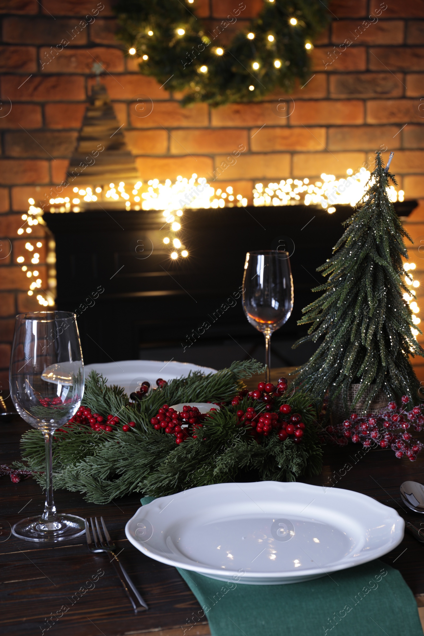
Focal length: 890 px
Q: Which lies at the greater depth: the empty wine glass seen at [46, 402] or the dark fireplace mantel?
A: the dark fireplace mantel
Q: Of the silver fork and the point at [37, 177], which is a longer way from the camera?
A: the point at [37, 177]
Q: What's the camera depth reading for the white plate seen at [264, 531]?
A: approximately 3 ft
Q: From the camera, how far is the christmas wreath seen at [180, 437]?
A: approximately 3 ft
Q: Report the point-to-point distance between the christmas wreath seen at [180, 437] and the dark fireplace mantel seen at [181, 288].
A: approximately 6 ft
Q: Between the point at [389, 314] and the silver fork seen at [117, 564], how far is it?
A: approximately 2 ft
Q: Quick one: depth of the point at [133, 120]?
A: approximately 9 ft
